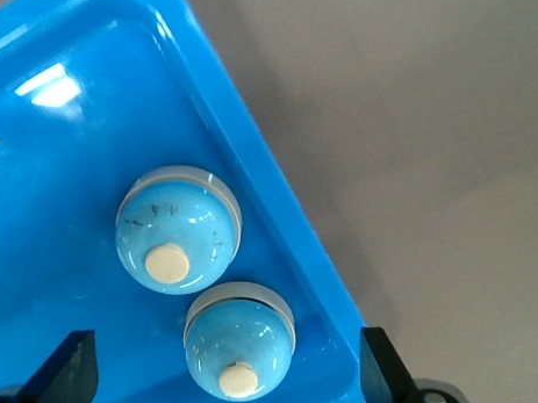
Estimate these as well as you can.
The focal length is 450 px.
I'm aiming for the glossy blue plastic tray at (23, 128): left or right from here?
left
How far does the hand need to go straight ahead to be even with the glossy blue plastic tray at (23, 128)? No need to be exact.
about 7 cm
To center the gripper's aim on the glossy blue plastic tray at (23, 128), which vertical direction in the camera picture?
up
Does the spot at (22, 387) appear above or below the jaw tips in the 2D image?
below
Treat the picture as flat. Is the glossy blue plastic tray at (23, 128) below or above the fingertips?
above
